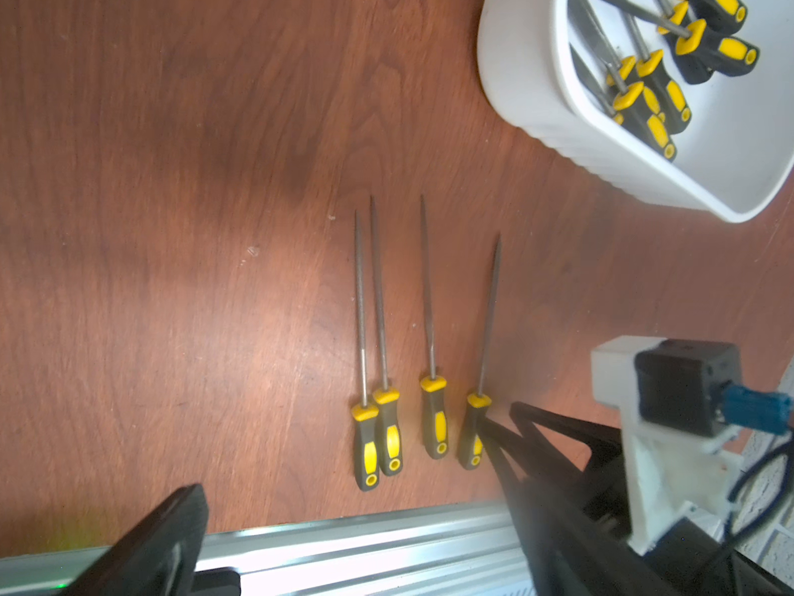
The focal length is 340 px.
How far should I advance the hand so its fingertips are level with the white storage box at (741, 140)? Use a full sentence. To be level with the white storage box, the gripper must still advance 212 millimetres.
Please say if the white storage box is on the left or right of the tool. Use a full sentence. The white storage box lies to the gripper's right.
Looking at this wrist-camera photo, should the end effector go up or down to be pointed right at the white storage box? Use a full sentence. To point right at the white storage box, the image-frame shift for the gripper is up.
